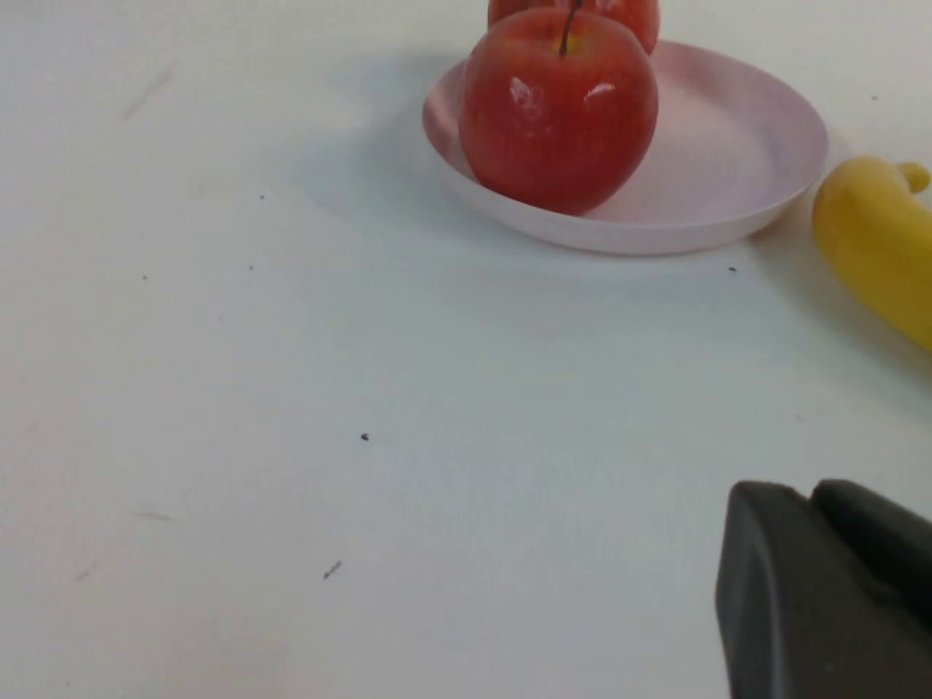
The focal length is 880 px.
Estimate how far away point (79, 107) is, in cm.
45.7
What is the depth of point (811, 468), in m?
0.278
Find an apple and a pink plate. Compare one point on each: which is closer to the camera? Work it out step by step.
Apple: pixel (558, 108), depth ≈ 32.8 cm
Pink plate: pixel (739, 146), depth ≈ 42.2 cm
Depths: 32.8 < 42.2
Closer to the camera: apple
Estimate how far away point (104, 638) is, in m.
0.233
